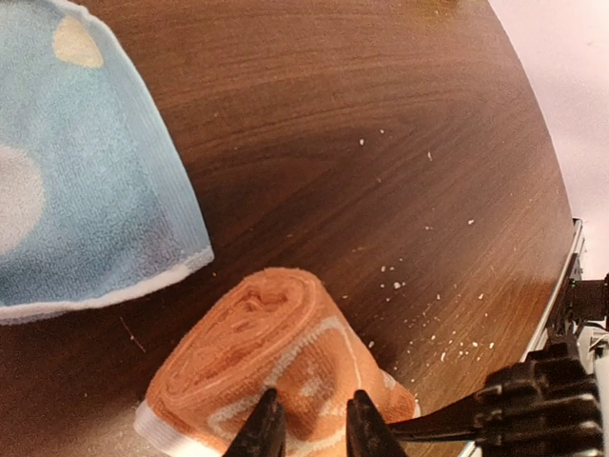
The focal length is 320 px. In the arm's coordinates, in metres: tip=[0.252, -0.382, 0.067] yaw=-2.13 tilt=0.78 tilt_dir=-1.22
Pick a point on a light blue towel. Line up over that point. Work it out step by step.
Light blue towel: pixel (86, 190)
Spot straight below the gripper: (316, 403)
Offset right in the image ≈ -0.079 m
Offset up in the image ≈ 0.072 m
Image right, in the arm's axes = (cos(yaw), sin(yaw)) = (cos(-2.13), sin(-2.13)) = (-0.531, -0.848)
Image up, in the arm's axes = (-sin(yaw), cos(yaw)) = (0.848, -0.531)
Move = offset right × image right + offset up × image up = -0.079 × (-0.531, -0.848) + 0.072 × (0.848, -0.531) = (0.103, 0.029) m
Goal = tip + move = (0.252, -0.382) + (0.103, 0.029) = (0.355, -0.353) m
Distance to move = √(0.103² + 0.029²) = 0.107 m
Lined up before moving (within 0.02 m)? 0.107 ≥ 0.02, so no
